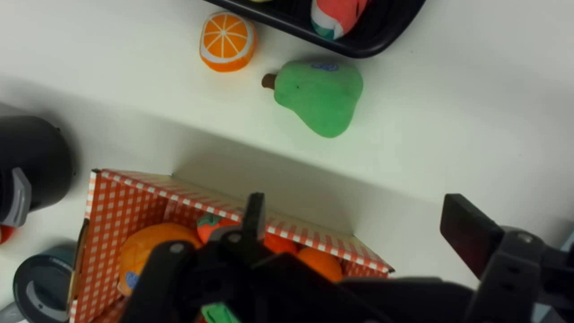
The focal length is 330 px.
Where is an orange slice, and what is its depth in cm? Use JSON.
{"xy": [227, 40], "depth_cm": 30.1}
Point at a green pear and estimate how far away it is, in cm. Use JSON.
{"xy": [322, 94], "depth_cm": 27.9}
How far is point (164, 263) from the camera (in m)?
0.10
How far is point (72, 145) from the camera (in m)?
0.39
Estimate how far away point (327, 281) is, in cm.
8.8
